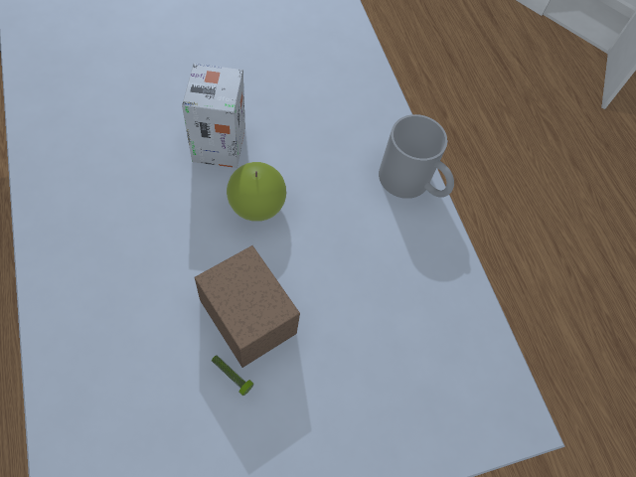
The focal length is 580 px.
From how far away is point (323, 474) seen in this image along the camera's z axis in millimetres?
646

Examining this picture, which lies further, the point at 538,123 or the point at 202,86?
the point at 538,123

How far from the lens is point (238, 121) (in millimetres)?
769

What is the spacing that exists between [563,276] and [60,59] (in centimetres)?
158.2

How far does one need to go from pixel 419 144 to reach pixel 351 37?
0.860 ft

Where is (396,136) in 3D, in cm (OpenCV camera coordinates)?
(10.8, -14.1, 80.7)

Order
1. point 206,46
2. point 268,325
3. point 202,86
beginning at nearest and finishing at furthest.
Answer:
point 268,325 → point 202,86 → point 206,46

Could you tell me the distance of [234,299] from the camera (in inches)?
25.82

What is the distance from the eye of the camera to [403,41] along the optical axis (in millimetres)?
2299

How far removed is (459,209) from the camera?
1949 mm

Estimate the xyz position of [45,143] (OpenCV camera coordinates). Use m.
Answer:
(-0.385, -0.134, 0.819)

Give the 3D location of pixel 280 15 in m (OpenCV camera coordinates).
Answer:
(-0.063, -0.376, 0.980)

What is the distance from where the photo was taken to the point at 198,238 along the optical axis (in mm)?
770

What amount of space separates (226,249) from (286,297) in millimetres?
144

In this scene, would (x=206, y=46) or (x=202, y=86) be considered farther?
(x=206, y=46)

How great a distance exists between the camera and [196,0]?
0.979 m

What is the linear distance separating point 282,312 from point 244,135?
0.317 meters

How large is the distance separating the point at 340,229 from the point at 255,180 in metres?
0.139

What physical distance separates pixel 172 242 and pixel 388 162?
308 mm

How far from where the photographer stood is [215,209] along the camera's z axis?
0.793 m

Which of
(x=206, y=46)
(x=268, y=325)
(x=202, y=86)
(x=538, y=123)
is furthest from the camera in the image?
(x=538, y=123)

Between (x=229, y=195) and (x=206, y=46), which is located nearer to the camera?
(x=229, y=195)

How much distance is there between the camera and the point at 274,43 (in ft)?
3.111
